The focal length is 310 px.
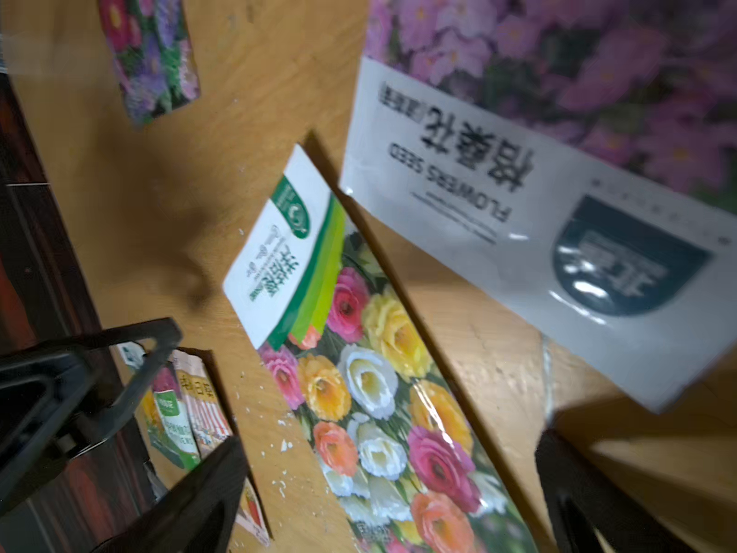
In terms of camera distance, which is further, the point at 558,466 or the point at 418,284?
the point at 418,284

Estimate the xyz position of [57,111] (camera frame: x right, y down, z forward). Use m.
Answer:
(-0.356, -0.177, 0.373)

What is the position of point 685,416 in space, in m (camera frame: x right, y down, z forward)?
(0.075, 0.031, 0.070)

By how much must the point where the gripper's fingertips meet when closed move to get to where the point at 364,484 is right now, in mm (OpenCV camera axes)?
(-7, 50, 65)

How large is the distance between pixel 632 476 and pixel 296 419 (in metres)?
0.164

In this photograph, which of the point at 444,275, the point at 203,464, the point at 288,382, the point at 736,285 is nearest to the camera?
the point at 736,285

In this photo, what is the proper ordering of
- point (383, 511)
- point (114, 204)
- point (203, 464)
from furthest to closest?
point (114, 204)
point (383, 511)
point (203, 464)

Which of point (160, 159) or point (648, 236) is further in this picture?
point (160, 159)

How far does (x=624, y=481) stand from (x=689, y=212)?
2.70 inches

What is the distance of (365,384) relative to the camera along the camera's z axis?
14.0 centimetres

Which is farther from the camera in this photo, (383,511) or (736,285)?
(383,511)

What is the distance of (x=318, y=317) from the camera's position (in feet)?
0.494

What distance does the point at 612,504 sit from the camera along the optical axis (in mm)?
63

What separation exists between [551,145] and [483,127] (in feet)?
0.057

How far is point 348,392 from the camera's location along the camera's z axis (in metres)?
0.149

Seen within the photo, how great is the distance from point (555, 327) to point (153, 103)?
0.839 feet

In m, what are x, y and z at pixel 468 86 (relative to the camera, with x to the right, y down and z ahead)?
(0.027, -0.047, 0.080)

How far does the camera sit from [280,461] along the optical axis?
22.3 cm

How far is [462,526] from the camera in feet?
0.405

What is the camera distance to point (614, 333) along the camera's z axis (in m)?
0.075

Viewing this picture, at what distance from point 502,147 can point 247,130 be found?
122mm

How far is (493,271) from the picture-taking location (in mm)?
91

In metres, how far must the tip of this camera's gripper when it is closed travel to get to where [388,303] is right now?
0.047

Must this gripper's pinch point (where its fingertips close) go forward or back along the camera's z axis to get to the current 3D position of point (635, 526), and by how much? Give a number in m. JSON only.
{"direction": "back", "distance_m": 0.038}

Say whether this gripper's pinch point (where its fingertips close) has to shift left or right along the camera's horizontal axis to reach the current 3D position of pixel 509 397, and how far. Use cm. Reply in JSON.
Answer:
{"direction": "right", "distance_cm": 4.0}

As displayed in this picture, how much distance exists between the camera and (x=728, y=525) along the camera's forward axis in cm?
7.0

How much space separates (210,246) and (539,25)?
20.4 cm
